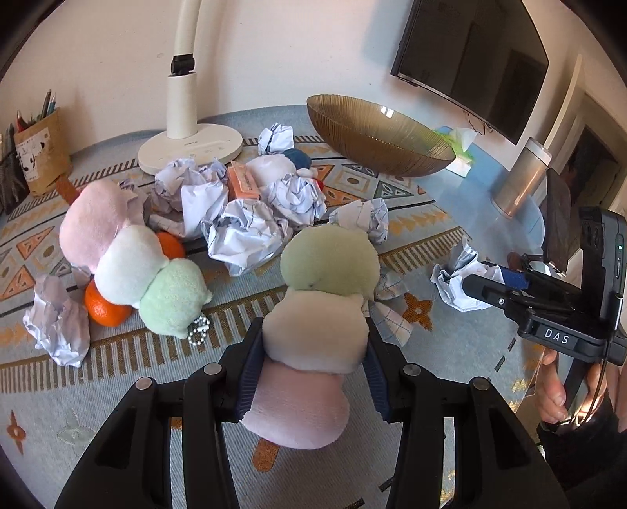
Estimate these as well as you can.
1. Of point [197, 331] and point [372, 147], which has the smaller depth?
point [197, 331]
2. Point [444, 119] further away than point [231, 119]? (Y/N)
Y
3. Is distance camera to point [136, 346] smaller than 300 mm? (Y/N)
Y
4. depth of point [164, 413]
56 mm
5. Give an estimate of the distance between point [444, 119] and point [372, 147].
579 mm
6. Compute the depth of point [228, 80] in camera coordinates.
308 mm
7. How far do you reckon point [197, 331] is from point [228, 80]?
397 mm
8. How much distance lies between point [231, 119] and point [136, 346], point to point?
399 mm
